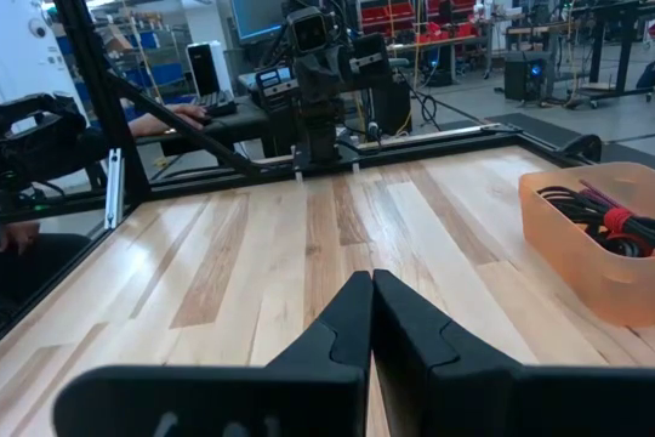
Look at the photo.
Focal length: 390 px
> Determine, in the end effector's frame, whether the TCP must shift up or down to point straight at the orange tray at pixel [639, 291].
down
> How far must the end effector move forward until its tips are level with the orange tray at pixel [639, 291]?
0.149 m
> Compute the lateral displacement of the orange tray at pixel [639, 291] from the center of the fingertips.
0.211 m right
